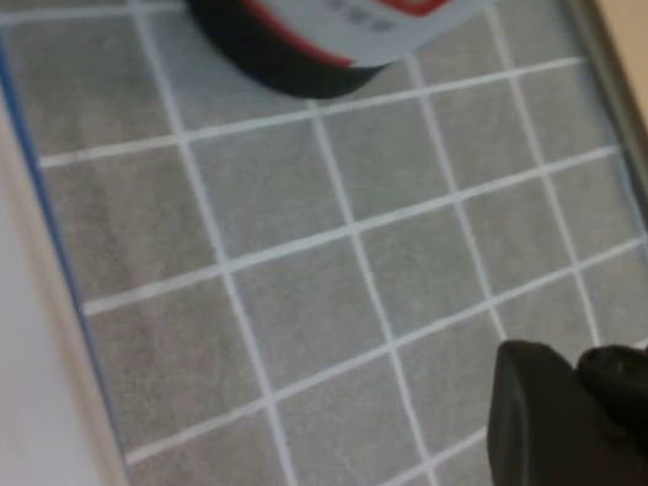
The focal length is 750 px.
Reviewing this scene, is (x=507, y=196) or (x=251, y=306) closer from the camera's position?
(x=251, y=306)

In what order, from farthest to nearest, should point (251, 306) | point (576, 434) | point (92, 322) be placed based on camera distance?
point (251, 306) > point (92, 322) > point (576, 434)

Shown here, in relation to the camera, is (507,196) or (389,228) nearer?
(389,228)

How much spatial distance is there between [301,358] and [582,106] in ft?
0.56

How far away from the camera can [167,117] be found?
0.708 ft

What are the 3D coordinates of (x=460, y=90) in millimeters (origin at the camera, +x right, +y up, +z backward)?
(51, 57, -278)

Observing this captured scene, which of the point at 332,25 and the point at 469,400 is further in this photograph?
the point at 469,400

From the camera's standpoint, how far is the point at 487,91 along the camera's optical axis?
28.5 centimetres

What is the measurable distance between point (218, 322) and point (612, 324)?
0.17 meters

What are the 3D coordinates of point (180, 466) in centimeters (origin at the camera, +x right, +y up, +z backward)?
(-3.8, -6.0, -20.0)

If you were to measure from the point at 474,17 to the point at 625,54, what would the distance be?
0.242 ft

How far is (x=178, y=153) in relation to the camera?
0.708 ft

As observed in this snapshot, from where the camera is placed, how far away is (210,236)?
0.710 ft

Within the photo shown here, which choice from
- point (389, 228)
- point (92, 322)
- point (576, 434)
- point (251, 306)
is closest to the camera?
point (576, 434)

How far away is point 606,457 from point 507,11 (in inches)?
9.89

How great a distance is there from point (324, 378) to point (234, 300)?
1.47 inches

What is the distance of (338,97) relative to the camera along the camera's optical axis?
9.79 inches

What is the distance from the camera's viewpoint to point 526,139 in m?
0.29

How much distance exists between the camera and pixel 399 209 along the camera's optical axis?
10.00 inches

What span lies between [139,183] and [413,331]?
0.10 meters

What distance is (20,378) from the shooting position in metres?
0.15

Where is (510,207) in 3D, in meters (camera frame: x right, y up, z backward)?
(0.070, 0.013, -0.282)

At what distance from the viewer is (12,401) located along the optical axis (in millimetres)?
144
